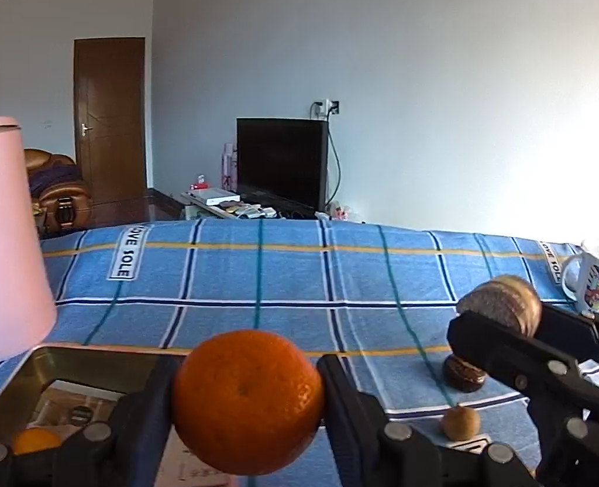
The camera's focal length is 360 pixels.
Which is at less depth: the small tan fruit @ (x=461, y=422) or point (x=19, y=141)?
small tan fruit @ (x=461, y=422)

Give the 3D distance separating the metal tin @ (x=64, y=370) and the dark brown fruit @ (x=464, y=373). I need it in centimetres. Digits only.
31.6

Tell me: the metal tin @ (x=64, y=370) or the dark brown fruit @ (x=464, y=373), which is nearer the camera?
metal tin

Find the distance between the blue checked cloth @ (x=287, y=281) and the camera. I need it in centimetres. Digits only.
39.1

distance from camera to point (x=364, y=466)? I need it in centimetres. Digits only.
6.8

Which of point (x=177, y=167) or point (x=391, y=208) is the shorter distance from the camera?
point (x=391, y=208)

